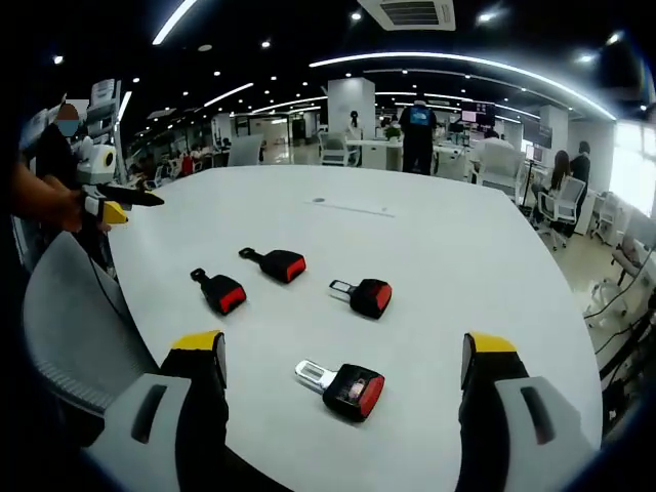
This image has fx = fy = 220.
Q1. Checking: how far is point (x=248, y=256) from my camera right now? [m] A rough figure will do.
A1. Somewhere near 0.41 meters.

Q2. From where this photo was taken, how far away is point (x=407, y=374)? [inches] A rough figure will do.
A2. Point (x=407, y=374) sits about 8 inches away.

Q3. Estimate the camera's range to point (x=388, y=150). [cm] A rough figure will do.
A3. I'd say 328 centimeters.

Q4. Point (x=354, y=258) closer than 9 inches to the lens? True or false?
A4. false

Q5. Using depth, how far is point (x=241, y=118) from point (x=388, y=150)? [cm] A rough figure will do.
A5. About 504 centimeters, straight-line.

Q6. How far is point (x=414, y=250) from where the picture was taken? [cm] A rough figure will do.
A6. 42 centimeters from the camera.

